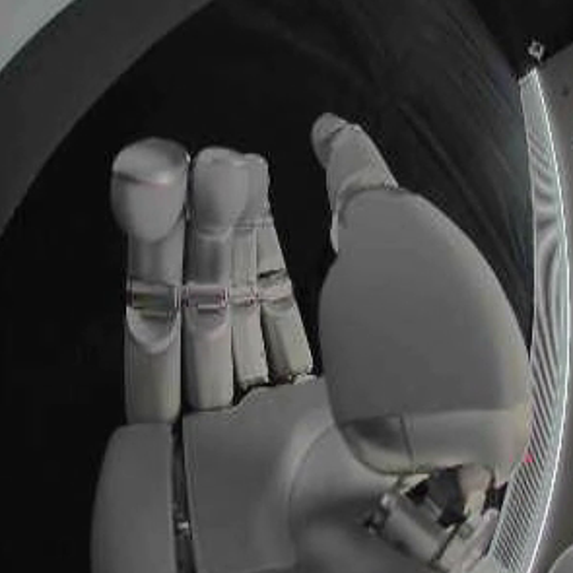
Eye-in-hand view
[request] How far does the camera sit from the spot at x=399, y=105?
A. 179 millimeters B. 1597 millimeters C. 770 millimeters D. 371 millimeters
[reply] C
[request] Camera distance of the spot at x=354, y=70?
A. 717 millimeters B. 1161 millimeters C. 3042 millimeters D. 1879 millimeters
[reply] A
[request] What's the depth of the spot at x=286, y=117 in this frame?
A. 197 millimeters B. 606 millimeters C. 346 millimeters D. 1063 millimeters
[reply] B
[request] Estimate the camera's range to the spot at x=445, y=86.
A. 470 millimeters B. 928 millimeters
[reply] B
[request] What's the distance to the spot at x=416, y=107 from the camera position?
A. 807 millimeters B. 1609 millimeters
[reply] A
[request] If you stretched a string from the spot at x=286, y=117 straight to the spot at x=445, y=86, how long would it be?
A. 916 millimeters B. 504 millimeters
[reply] A
